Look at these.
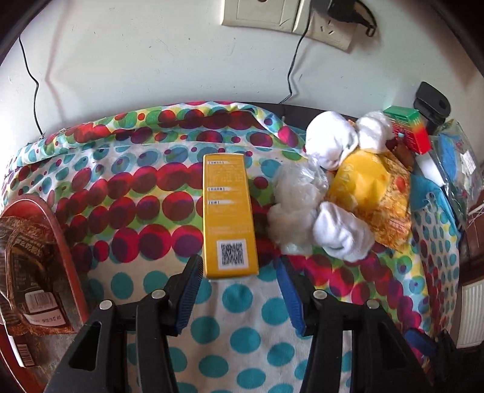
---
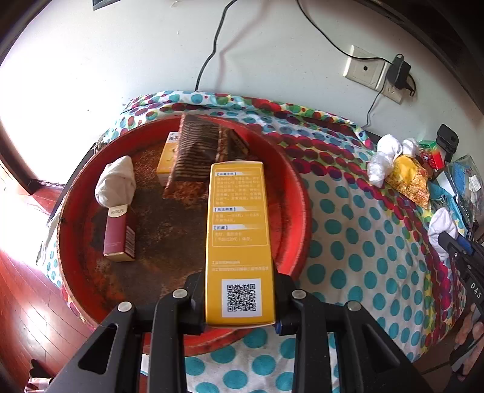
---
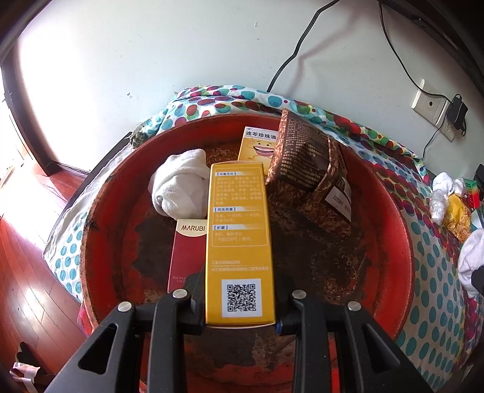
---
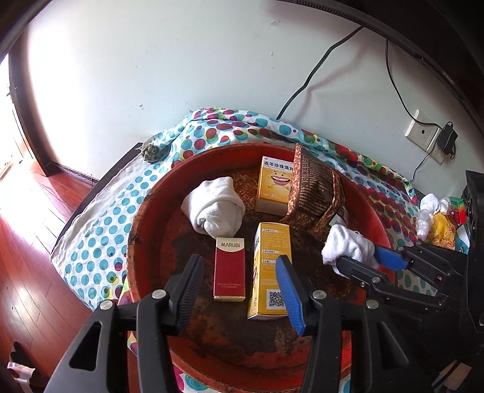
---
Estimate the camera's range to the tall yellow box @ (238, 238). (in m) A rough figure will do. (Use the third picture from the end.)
0.09 meters
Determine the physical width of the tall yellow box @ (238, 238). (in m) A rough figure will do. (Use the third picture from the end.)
0.03 meters
